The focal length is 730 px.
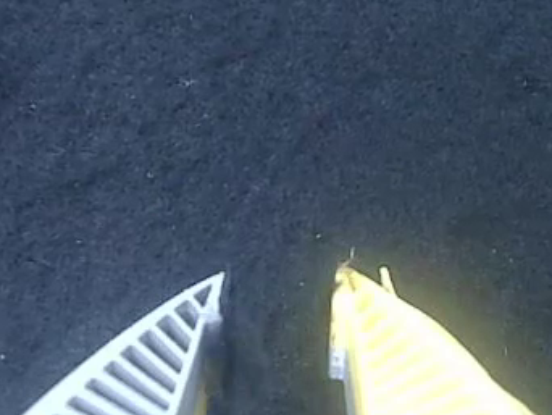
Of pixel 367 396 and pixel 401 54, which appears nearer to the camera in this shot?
pixel 367 396

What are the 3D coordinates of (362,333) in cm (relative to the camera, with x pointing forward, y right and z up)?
(11.6, 1.4, -2.0)

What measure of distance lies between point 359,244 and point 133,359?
87 millimetres

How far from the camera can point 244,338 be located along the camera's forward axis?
0.176m

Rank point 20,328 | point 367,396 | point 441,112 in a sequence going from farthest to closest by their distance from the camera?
point 441,112 → point 20,328 → point 367,396

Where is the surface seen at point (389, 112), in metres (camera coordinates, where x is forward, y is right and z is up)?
(0.206, 0.032, 0.027)

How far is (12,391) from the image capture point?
0.166 m

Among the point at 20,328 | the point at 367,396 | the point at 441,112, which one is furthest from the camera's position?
the point at 441,112

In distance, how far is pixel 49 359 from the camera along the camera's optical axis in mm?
170

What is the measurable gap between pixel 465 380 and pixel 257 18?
143mm

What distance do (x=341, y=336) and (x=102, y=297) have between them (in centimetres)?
7.5

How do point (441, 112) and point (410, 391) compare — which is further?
point (441, 112)

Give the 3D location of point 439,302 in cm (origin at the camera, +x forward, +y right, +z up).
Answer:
(18.4, 4.1, -2.4)

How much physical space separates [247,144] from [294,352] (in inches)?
2.24

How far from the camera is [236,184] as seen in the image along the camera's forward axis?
19.2 centimetres

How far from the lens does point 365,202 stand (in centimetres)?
19.4

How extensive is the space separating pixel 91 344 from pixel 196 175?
1.95 inches

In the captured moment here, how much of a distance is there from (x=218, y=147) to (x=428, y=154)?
0.058m

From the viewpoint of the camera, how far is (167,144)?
0.638ft

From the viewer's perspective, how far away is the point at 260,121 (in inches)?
7.88

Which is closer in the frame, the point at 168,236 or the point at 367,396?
the point at 367,396

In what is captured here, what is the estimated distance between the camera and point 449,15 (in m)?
0.223

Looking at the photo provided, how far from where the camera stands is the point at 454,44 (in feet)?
0.716
